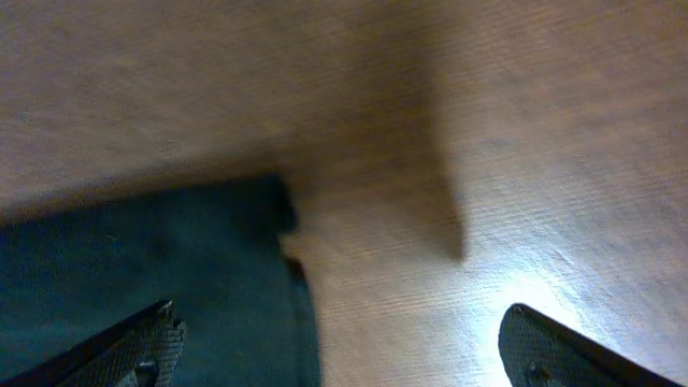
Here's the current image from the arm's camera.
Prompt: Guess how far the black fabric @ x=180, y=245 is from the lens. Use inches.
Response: Roughly 4.8 in

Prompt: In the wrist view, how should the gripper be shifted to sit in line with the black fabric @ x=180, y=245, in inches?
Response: 2.2 in to the left, then 0.1 in up

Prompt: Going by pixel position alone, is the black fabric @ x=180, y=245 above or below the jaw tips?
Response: Above

